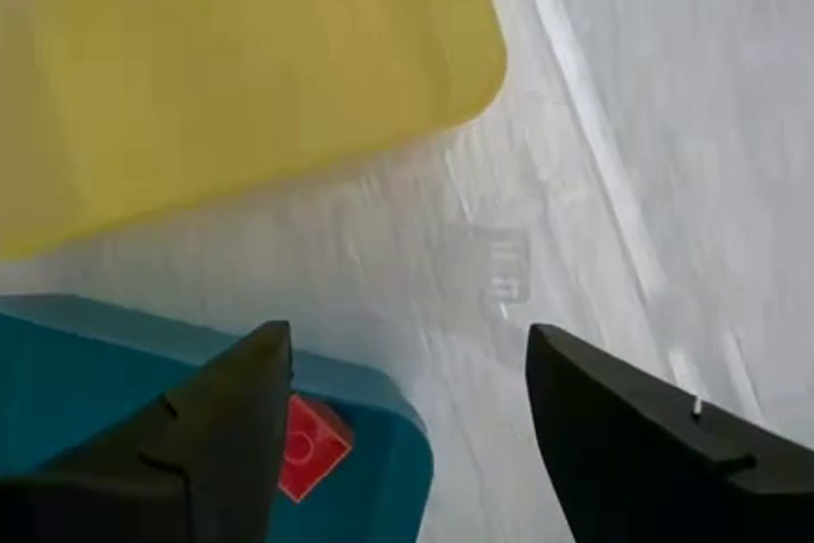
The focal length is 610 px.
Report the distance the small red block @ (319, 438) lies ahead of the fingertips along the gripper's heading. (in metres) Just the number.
0.095
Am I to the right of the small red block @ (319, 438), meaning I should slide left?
yep
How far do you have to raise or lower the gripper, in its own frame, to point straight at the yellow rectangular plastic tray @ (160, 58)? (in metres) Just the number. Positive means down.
-0.042
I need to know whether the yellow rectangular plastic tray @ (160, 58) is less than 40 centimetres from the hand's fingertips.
yep
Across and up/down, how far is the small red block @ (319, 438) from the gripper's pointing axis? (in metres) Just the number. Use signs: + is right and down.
(-0.026, 0.094)
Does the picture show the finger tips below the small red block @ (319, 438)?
nope
